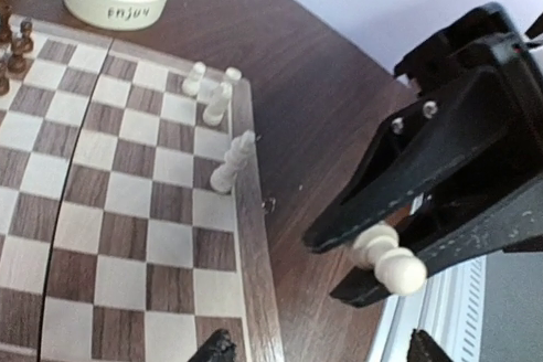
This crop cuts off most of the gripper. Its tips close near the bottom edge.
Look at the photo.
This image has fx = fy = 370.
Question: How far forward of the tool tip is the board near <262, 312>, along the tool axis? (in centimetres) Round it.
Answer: around 10 cm

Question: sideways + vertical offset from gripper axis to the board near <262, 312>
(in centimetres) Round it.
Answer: left 4 cm, then down 10 cm

